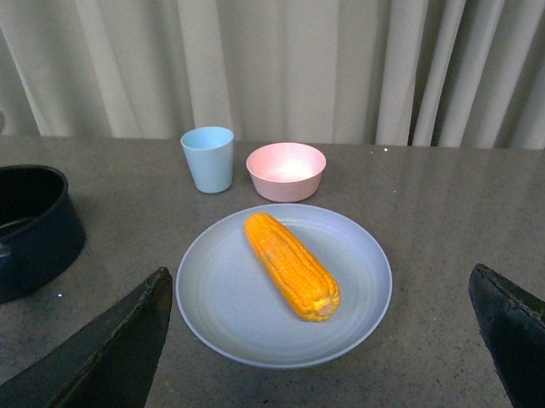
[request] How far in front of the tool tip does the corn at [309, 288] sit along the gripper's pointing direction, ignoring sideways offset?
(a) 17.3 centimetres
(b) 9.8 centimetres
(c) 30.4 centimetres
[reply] a
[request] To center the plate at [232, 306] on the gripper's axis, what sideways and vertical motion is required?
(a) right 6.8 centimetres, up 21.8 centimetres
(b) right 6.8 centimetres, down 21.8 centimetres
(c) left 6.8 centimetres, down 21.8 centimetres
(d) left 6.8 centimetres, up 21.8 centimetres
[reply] c
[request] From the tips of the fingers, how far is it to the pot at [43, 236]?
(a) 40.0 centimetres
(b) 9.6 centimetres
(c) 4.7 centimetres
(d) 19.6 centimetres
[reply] a
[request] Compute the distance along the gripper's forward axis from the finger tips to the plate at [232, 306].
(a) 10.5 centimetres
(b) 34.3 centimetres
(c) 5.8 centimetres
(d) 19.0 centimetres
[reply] d
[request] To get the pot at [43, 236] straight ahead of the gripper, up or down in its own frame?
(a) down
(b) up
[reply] a
